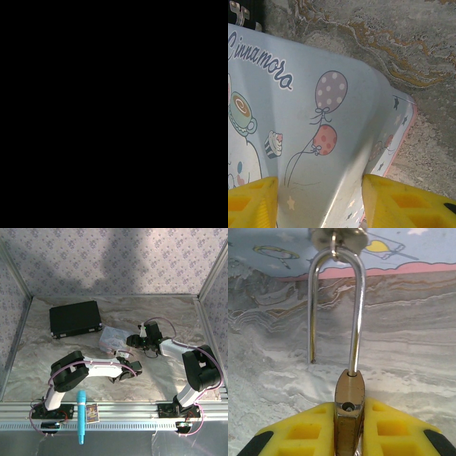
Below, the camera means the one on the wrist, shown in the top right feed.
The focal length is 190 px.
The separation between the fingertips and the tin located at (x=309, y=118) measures 1.4 inches.
